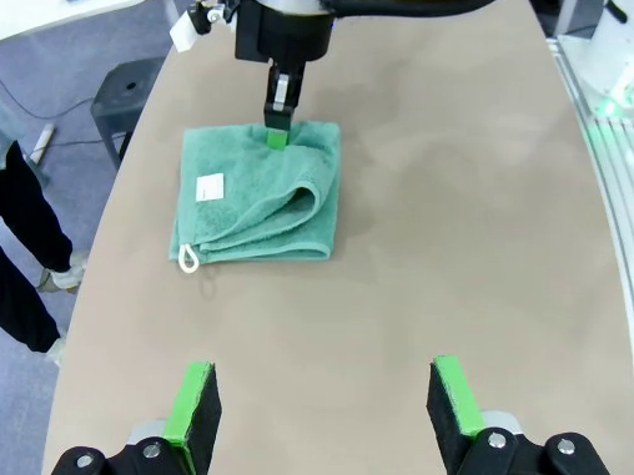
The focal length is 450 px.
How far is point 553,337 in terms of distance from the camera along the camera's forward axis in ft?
1.278

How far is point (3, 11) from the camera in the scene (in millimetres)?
932

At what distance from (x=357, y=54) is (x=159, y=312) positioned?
0.437 metres

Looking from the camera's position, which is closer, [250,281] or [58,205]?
[250,281]

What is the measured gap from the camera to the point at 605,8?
2.002 ft

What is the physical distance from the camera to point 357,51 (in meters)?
0.613

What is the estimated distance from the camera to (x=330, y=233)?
1.490 feet

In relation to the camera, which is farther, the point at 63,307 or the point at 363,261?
the point at 63,307

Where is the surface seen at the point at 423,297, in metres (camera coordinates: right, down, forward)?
(0.103, 0.057, 0.424)

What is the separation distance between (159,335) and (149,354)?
22mm

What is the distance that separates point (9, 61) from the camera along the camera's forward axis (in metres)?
2.323

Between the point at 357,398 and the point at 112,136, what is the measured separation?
134.5 centimetres

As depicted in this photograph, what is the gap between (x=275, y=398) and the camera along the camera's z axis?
1.279 feet

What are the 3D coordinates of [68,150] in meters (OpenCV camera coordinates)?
(-1.141, -0.408, 1.838)

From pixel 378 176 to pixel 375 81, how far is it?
0.161m

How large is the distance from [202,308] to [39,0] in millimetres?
1038

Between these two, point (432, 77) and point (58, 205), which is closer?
point (432, 77)

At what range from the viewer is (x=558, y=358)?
37.9cm

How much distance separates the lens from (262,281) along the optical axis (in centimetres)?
44.9

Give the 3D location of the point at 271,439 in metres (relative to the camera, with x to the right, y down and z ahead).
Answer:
(-0.041, 0.178, 0.372)

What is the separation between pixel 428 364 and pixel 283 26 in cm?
33.1

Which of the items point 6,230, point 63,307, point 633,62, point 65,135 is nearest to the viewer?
point 633,62

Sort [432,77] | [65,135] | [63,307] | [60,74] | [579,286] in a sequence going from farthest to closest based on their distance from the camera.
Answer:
[60,74], [65,135], [63,307], [432,77], [579,286]
